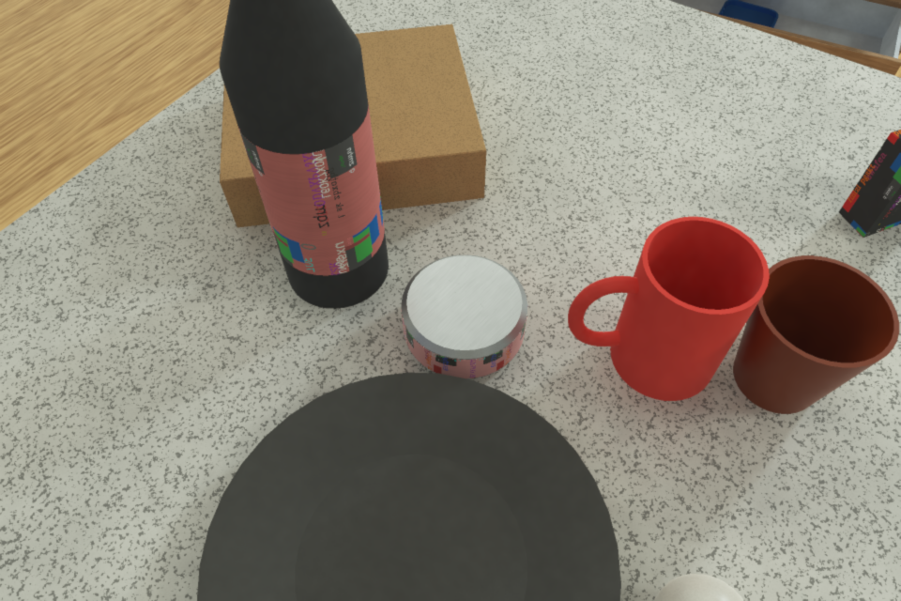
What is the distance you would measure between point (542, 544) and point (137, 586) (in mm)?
232

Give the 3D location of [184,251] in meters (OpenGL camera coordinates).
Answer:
(-0.205, 0.038, -0.541)

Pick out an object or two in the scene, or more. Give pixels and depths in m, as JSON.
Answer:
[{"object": "cup", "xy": [816, 324], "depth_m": 0.459}]

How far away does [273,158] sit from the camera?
1.283 feet

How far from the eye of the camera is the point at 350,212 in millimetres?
436

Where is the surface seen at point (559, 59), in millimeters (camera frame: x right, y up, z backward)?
(105, 230, -673)

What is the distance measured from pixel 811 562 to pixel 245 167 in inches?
17.75

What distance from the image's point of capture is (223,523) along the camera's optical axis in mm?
401

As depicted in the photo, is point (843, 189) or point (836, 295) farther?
point (843, 189)

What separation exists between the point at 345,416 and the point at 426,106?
25.7cm

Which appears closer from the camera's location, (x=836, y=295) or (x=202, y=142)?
(x=836, y=295)

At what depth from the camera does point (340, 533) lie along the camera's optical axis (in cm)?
41.2

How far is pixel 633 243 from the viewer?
54.2 cm

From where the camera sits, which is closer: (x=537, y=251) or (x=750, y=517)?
(x=750, y=517)

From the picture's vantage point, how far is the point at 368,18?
71.3cm

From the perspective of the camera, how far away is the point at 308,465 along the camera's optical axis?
42.9 cm

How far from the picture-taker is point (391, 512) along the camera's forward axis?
419 millimetres

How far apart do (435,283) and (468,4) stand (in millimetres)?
386
